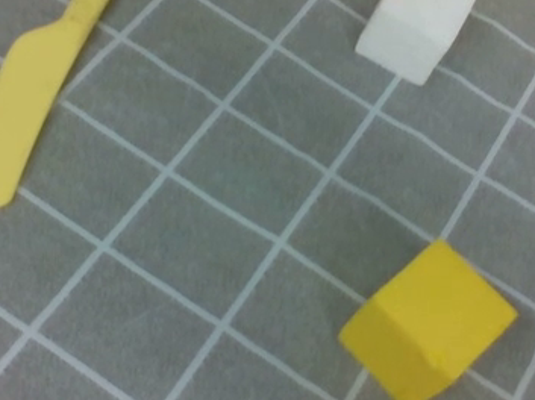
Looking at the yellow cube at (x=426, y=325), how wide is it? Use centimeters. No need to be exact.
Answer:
5 cm
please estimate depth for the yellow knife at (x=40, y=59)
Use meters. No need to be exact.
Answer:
0.33 m
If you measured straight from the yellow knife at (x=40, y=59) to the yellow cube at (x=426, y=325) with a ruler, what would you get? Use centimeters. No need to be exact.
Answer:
17 cm
